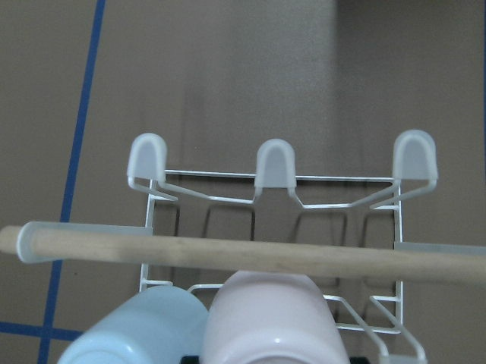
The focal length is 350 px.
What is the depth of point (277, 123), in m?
0.345
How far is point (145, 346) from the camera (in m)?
0.173
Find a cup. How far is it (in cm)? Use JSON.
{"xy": [269, 318], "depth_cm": 13.6}
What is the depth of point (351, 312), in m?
0.308
